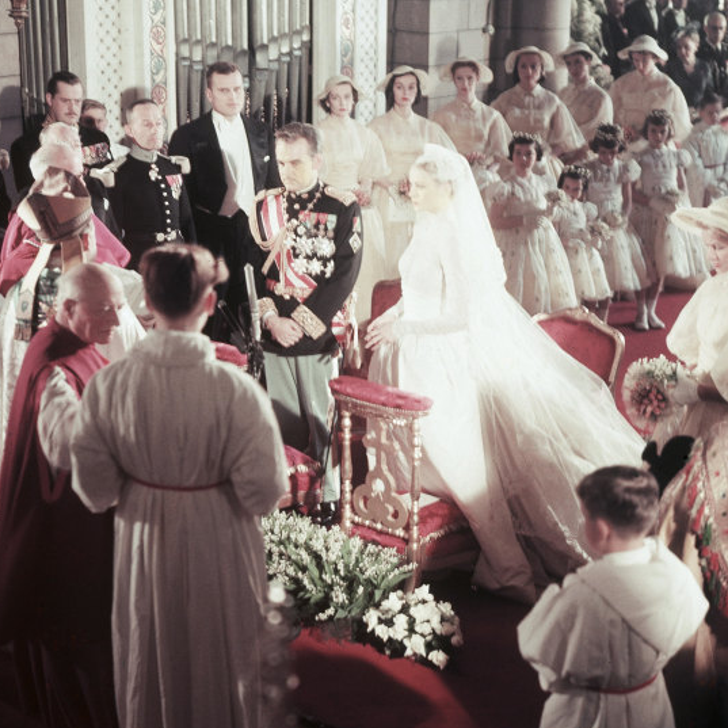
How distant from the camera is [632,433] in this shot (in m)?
5.49

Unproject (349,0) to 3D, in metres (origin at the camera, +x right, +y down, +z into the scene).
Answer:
(-0.11, -2.62, 9.69)

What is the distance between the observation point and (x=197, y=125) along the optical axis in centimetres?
739

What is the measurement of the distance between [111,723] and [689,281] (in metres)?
6.78

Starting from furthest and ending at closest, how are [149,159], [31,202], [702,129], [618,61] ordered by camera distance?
[618,61] > [702,129] > [149,159] > [31,202]

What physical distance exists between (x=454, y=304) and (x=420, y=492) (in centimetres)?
75

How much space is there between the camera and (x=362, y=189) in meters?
8.63

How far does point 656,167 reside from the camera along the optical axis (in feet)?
30.9

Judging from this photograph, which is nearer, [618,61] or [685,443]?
[685,443]

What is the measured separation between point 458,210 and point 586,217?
12.5 feet

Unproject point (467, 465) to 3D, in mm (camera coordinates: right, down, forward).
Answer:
(403, 398, 5286)

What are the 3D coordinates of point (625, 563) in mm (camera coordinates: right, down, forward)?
(626, 476, 3234)

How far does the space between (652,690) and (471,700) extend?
4.20 feet

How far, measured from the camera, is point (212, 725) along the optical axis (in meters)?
3.69

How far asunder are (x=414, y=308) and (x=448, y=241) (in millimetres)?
317

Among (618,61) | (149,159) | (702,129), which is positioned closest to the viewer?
(149,159)

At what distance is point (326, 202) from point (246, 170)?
2.05 metres

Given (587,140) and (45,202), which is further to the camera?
(587,140)

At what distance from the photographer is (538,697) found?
455 cm

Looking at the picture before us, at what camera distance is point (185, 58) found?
8.60m

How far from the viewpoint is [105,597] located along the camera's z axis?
4.18m

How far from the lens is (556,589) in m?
3.29

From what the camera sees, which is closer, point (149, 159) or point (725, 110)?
point (149, 159)
